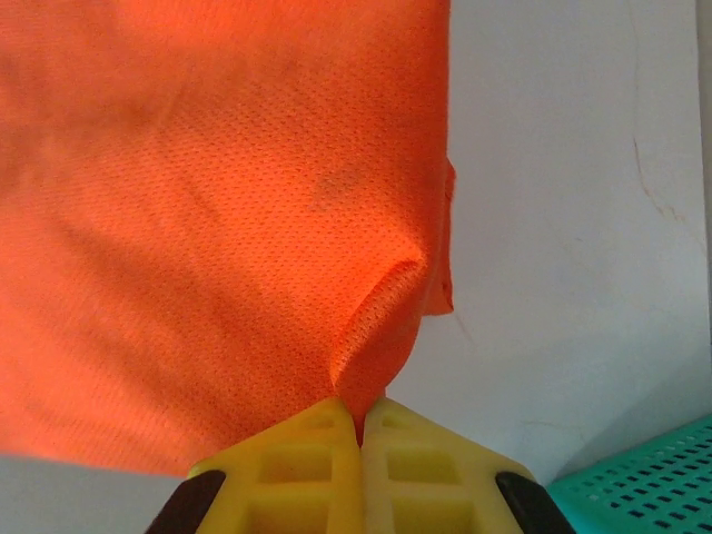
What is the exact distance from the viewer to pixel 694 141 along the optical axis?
0.311m

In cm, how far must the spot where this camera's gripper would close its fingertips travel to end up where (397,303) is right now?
2.8

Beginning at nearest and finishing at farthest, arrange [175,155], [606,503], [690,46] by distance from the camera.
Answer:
[175,155]
[606,503]
[690,46]

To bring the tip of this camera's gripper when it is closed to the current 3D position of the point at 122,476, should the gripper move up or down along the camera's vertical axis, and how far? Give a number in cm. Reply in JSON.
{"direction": "down", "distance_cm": 5.9}

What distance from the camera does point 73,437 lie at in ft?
0.532

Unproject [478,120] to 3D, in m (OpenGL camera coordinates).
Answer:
(0.071, 0.083, -0.246)

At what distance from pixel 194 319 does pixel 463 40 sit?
20.4 cm

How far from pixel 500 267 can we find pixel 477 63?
0.381ft

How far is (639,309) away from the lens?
0.986ft

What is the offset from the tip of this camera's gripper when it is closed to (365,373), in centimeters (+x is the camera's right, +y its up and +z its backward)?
(0.1, 1.0, -0.3)

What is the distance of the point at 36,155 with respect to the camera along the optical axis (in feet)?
0.533

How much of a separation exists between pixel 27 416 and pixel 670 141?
1.307 feet

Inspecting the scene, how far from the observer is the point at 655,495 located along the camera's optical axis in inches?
9.31

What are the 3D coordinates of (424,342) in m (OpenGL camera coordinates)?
(0.039, -0.041, -0.242)

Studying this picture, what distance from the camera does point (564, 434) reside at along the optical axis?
283mm

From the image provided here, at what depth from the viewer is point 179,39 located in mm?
165

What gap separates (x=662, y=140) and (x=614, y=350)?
0.149m

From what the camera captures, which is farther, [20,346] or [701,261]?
[701,261]

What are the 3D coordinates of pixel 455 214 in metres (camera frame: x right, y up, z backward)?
(0.057, 0.030, -0.244)

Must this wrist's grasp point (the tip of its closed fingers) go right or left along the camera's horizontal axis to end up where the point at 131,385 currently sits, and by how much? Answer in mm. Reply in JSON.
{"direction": "left", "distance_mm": 80}

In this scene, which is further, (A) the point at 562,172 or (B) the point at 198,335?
(A) the point at 562,172

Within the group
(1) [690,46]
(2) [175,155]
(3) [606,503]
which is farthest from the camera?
(1) [690,46]

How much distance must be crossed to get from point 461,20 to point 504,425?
0.236 meters

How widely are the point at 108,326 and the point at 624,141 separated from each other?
0.315m

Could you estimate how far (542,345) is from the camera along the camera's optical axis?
0.890 feet

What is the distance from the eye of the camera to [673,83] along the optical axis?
0.300 metres

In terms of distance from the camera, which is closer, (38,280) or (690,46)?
(38,280)
